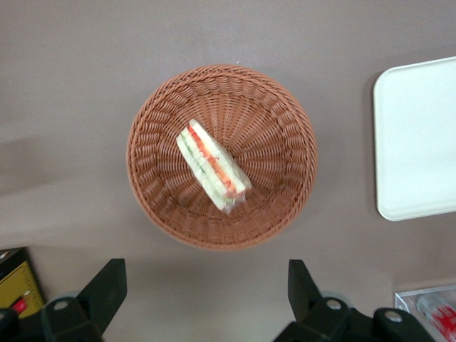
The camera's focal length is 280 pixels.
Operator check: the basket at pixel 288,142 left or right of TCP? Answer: right
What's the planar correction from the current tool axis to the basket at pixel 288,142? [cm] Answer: right 11.0; up 5.5
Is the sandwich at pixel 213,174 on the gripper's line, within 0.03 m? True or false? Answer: true
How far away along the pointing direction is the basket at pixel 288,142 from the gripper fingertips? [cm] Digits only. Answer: 30.2
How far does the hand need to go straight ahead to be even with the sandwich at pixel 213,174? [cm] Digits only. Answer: 22.2
